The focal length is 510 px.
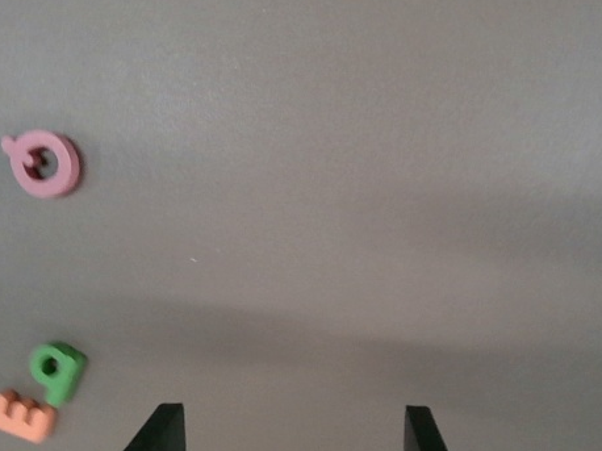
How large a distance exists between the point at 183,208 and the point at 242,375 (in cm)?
9.4

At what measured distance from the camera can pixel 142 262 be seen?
270 millimetres

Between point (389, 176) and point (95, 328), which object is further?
point (95, 328)

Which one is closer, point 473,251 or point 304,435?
point 473,251

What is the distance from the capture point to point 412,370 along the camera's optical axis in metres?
0.260

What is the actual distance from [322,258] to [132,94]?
0.409 ft

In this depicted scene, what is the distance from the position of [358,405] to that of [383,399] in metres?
0.014

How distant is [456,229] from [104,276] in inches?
7.25

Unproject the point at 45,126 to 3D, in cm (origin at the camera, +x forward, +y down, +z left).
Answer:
(26.6, -5.0, 12.9)

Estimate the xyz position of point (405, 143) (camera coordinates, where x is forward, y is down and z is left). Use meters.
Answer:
(0.246, -0.039, -0.051)

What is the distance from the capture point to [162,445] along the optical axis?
0.443 feet

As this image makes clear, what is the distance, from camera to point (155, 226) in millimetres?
266

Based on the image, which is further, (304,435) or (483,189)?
(304,435)

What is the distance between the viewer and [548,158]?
238mm

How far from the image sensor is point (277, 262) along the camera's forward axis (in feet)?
0.856

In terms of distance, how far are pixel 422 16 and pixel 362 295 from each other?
0.136m

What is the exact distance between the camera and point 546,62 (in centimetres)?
23.3

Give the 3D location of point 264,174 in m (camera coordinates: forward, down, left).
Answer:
(0.256, -0.025, 0.018)

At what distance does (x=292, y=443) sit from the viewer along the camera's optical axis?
0.274 meters

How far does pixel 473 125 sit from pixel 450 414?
0.489ft

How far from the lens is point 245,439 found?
27.7 cm
